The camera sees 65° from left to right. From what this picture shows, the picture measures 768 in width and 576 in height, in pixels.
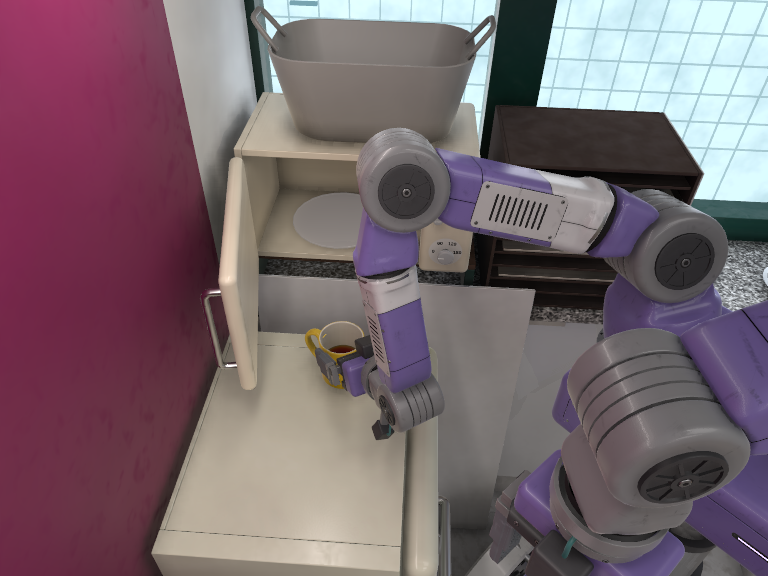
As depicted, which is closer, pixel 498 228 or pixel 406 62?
pixel 498 228

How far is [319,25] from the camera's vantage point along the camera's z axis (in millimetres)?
1148

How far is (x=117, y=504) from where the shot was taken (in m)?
0.764

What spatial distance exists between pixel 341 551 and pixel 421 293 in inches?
22.97

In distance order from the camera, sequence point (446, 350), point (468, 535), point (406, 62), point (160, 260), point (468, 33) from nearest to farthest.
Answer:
point (160, 260) < point (468, 33) < point (406, 62) < point (446, 350) < point (468, 535)

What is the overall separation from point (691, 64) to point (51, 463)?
10.267 meters

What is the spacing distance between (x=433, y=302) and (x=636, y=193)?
616 mm

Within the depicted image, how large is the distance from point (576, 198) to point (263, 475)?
624 millimetres

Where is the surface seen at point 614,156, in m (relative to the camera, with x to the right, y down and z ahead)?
(0.427, -0.244, 1.108)

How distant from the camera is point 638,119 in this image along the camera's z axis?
4.020 feet

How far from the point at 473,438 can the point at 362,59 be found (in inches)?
37.28

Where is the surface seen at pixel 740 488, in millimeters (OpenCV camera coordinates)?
(388, 218, 651)

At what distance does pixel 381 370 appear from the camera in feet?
2.491

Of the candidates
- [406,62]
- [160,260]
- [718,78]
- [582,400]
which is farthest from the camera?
[718,78]

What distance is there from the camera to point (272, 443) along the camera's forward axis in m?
0.975

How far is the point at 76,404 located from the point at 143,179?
30.2 centimetres

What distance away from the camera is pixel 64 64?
597mm

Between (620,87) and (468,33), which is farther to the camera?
(620,87)

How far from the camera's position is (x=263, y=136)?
1.121 m

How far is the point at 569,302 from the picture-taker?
130.6cm

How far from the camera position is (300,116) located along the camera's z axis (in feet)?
3.536

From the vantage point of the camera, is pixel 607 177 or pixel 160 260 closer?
pixel 160 260

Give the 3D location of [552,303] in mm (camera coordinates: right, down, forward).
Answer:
(367, 34, 1303)
